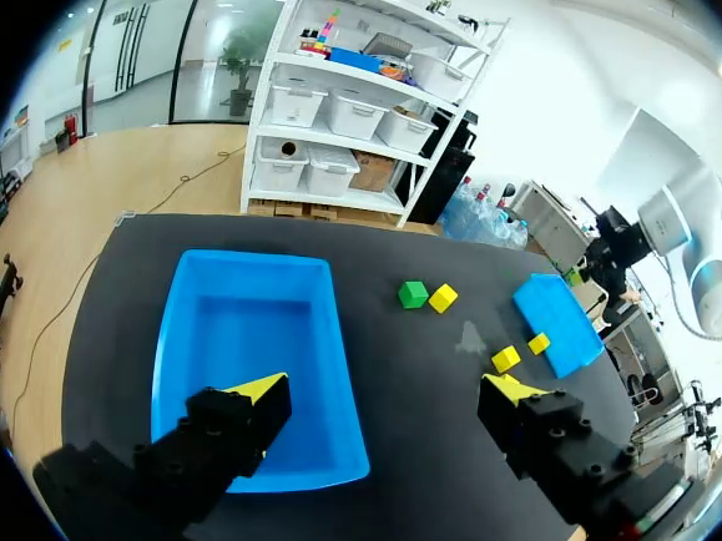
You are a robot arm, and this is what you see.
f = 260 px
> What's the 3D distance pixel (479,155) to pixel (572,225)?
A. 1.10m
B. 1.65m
A.
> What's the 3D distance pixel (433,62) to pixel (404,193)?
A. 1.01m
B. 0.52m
A.
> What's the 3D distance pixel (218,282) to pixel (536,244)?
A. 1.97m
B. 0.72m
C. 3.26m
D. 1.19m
C.
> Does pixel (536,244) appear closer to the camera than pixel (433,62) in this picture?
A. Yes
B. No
B.
